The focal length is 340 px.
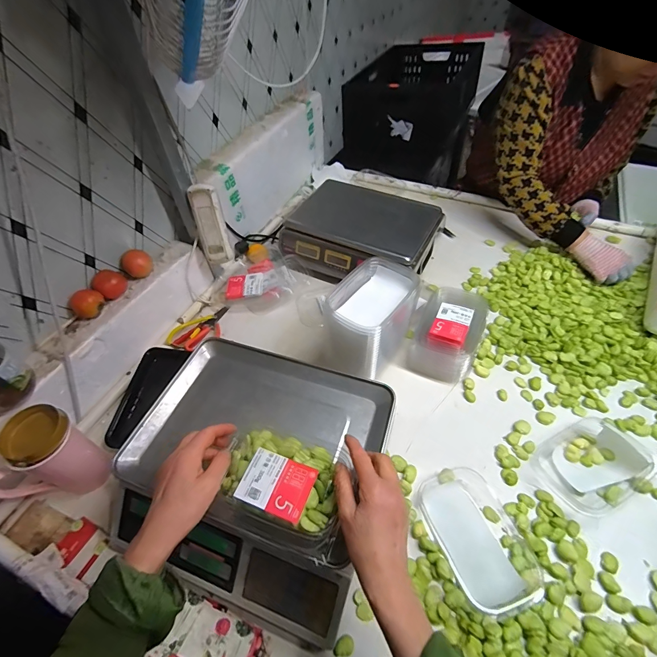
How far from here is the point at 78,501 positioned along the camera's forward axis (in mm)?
523

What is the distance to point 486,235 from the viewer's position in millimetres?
917

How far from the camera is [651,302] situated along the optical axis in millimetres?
680

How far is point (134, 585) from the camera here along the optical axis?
29.0 centimetres

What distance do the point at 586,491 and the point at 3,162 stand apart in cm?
93.8

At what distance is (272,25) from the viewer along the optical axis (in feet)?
2.688

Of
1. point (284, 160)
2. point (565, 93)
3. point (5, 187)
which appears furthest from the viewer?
point (284, 160)

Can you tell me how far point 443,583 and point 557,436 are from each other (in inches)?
11.46

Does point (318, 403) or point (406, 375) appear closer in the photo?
point (318, 403)

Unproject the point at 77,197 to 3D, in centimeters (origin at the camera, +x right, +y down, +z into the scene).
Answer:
(-40.4, -21.1, 55.1)

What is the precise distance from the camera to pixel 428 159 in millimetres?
1255

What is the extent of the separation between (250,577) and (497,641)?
0.300 m

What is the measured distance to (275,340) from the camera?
0.730 metres

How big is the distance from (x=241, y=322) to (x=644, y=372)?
784 mm

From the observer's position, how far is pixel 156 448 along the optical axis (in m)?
0.465

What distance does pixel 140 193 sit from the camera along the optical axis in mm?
645

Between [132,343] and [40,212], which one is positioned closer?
[40,212]

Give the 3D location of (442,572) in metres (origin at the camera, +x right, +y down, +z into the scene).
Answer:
(0.148, 0.319, 0.448)

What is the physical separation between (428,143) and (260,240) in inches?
30.11

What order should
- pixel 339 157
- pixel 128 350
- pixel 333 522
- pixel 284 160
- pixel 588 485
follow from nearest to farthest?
1. pixel 333 522
2. pixel 588 485
3. pixel 128 350
4. pixel 284 160
5. pixel 339 157

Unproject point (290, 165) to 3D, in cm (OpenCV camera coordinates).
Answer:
(-10.7, -46.2, 97.0)

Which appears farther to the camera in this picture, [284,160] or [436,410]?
[284,160]

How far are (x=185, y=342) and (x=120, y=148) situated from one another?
0.357 meters
